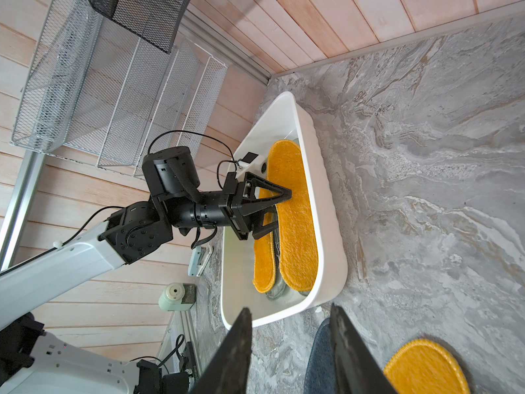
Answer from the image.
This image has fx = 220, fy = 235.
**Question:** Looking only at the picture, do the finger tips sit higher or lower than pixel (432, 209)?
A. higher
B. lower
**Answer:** B.

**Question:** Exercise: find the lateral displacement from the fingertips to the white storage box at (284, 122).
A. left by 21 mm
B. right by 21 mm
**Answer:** A.

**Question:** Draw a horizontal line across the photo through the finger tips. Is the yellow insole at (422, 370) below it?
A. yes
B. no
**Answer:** A.

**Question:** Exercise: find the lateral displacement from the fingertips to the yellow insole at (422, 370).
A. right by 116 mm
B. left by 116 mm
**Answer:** A.

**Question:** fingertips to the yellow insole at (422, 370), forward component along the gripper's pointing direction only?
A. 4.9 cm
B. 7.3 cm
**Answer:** A.

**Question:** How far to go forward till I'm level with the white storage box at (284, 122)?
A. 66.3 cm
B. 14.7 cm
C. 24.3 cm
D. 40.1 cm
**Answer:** D.

